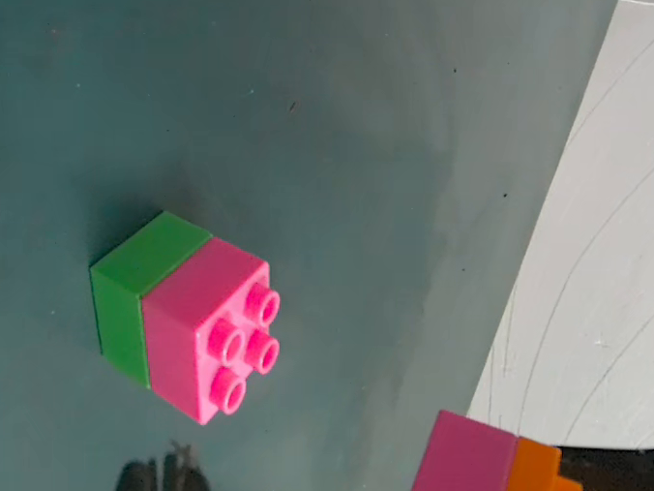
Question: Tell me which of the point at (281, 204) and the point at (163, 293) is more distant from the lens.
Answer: The point at (281, 204).

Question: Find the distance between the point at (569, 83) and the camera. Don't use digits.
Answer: Seventy-seven centimetres.

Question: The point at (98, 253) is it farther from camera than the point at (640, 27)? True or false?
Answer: False.

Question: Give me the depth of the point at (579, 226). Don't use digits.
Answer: Eighty-eight centimetres.

